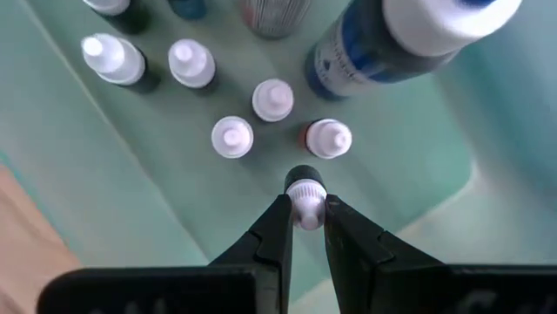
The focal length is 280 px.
[request] how wide the white cap @ (273, 95) is, in m? Leave out the unit.
[reply] 0.019
[request] Estimate how far from the lens the small white-capped bottle @ (113, 57) is. Give it in m. Leave out the unit.
[reply] 0.108
